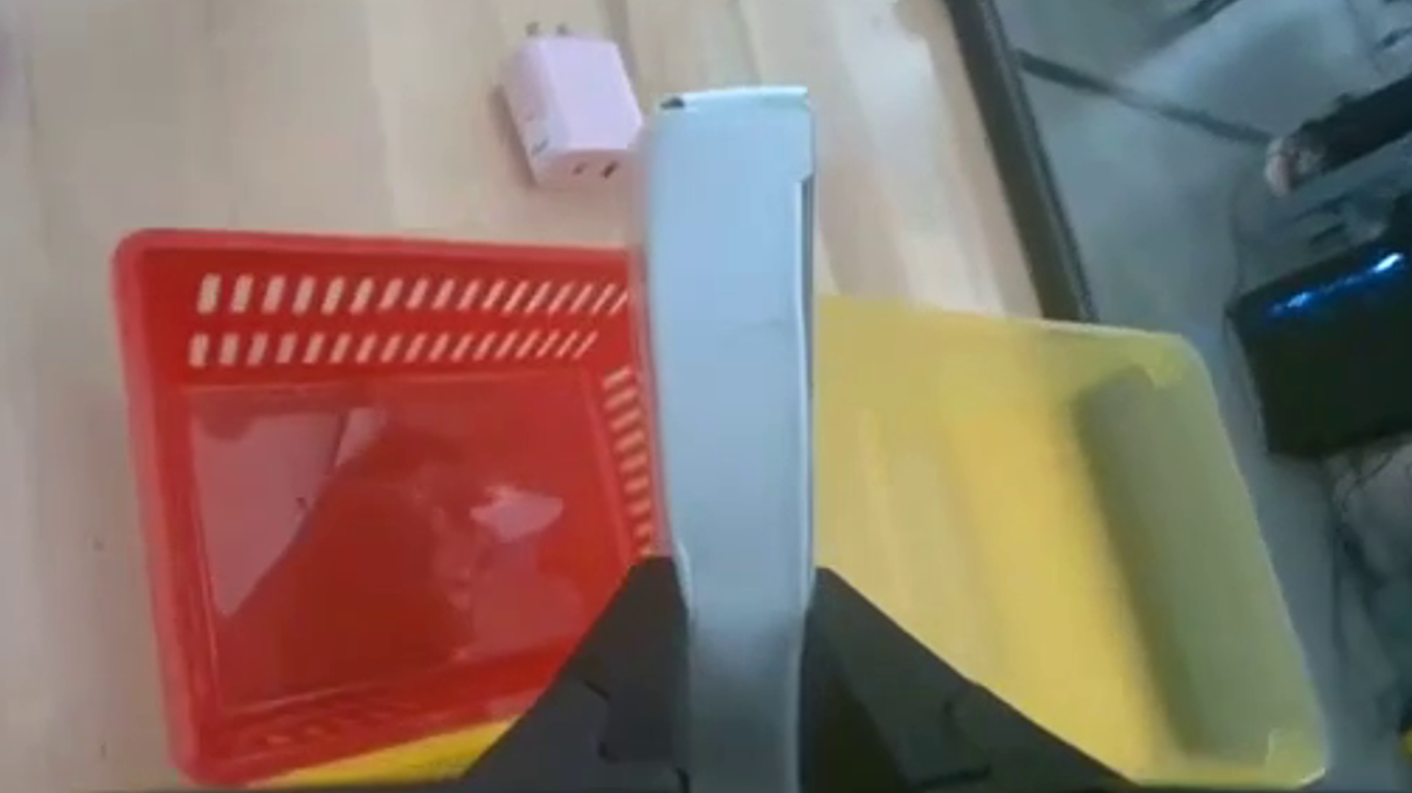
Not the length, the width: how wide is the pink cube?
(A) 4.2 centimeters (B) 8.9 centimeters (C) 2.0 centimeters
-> A
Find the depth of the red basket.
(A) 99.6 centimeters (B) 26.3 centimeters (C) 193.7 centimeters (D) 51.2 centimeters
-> B
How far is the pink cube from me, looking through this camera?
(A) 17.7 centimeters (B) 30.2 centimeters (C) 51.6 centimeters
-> B
